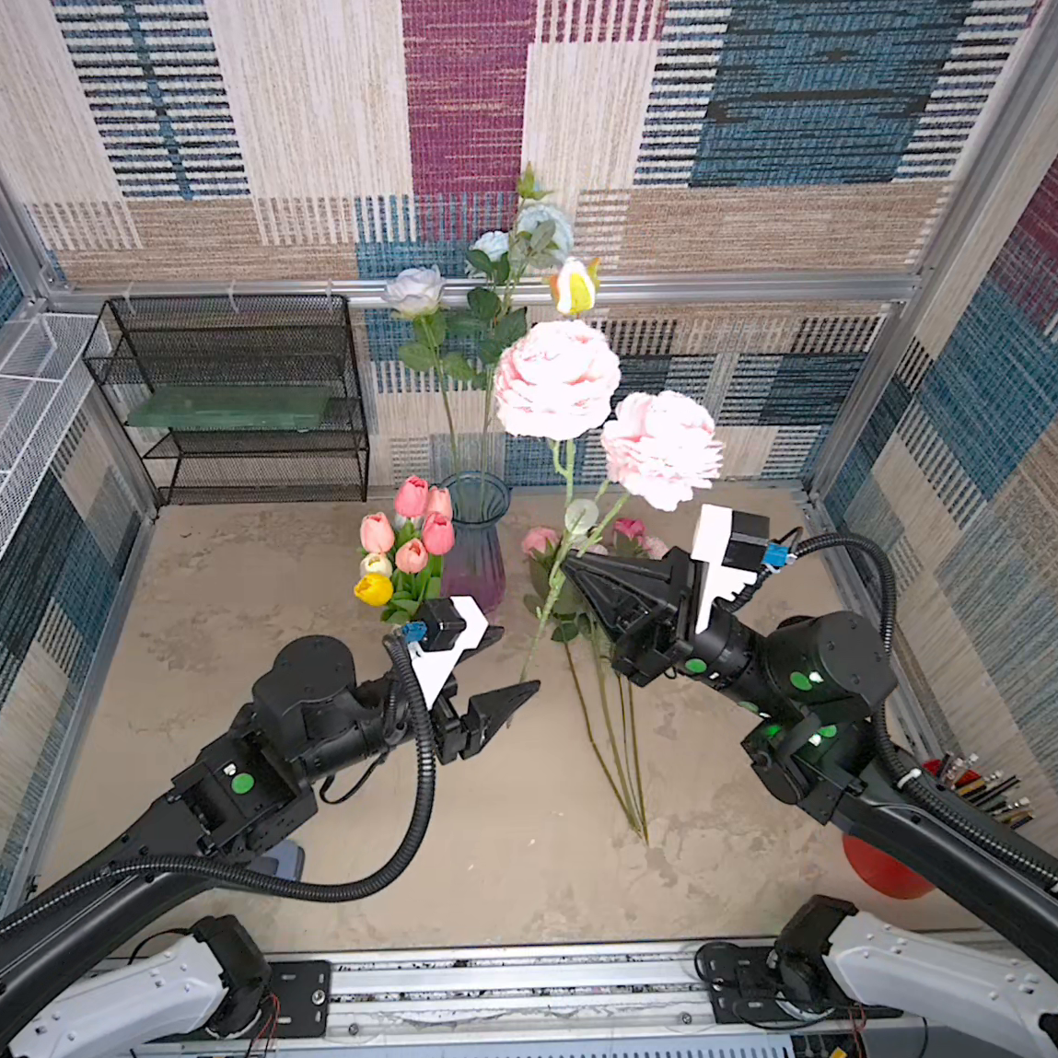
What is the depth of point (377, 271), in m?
0.956
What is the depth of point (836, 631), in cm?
47.1
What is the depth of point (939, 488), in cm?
96.7
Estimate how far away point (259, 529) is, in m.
1.191
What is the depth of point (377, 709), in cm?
55.0
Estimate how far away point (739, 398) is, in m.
1.141
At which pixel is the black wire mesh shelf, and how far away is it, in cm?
(220, 396), 107.7 cm
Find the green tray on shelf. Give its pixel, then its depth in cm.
(196, 406), 99.4 cm
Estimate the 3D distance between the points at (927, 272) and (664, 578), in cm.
74.4
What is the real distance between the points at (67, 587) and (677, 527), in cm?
96.7
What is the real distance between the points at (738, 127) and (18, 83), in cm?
81.2
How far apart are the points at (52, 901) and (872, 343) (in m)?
1.205
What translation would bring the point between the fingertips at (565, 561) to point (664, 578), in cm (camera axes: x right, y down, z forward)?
7.2, 1.3, -1.4
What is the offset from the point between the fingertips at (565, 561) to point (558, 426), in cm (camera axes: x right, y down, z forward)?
-2.3, -8.2, -11.9
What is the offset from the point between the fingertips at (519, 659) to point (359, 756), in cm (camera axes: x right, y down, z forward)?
-13.2, 6.5, -7.3
